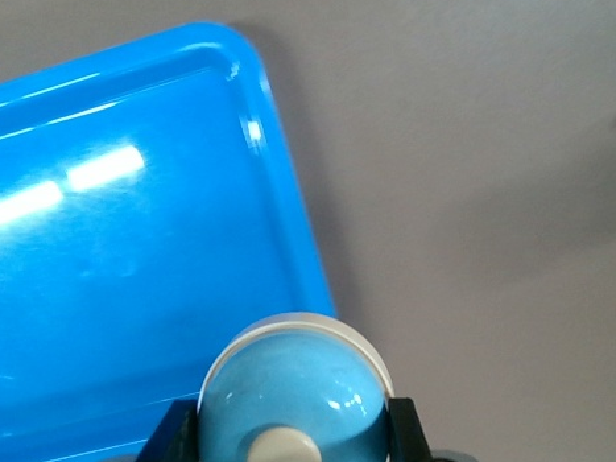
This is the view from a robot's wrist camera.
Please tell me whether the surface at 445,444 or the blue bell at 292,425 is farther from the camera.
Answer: The surface at 445,444.
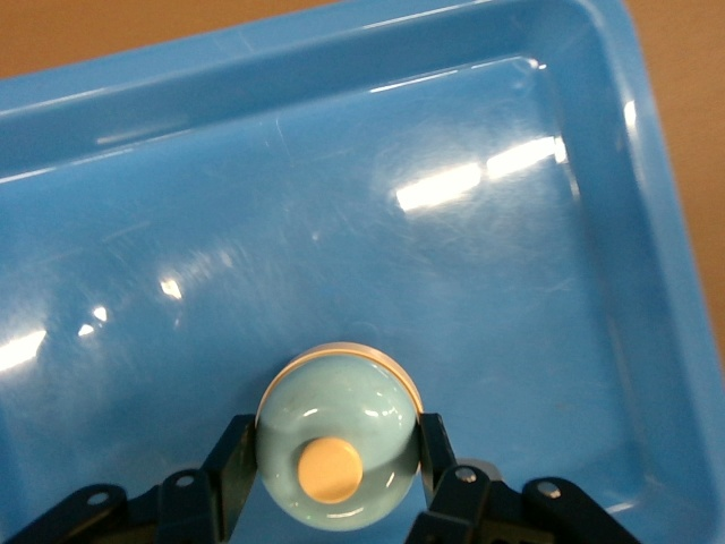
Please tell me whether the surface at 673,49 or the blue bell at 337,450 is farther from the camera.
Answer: The surface at 673,49.
